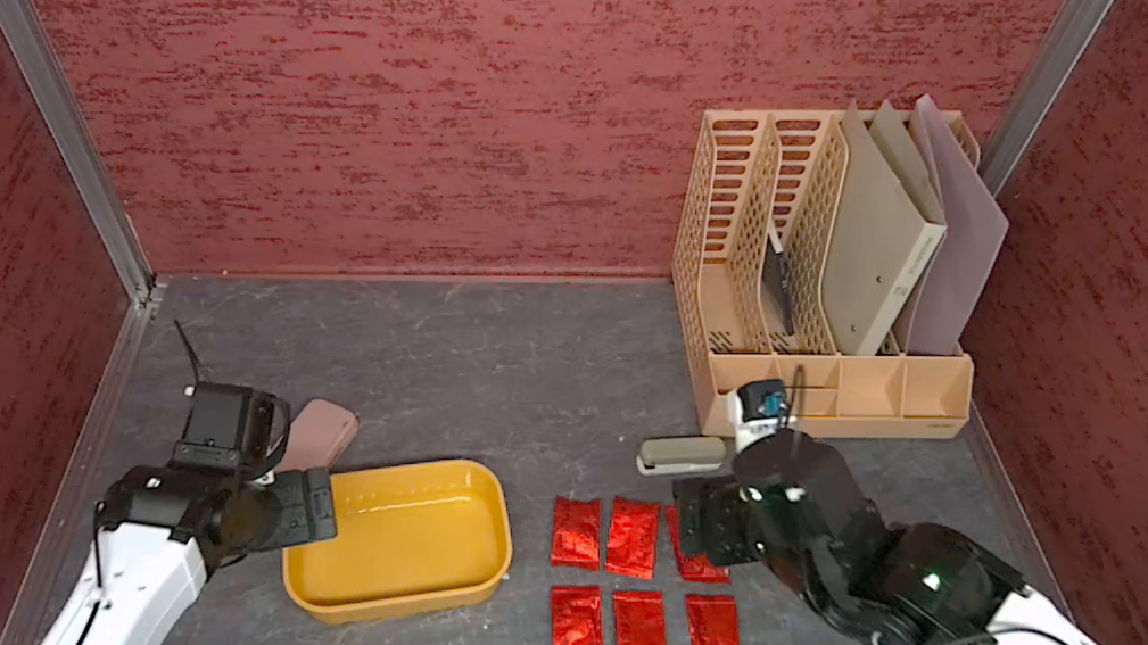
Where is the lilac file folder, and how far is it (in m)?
(947, 308), 1.028 m
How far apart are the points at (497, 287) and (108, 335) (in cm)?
57.6
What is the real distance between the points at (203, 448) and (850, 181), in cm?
81.7
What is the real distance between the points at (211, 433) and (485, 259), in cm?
69.0
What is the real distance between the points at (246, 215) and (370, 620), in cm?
61.0
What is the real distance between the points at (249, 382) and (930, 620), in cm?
87.1
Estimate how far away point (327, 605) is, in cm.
85.3
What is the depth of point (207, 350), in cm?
115.9
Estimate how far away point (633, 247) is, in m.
1.24
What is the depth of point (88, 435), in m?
1.12
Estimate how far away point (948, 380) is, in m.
1.05
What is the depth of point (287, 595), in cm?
85.6
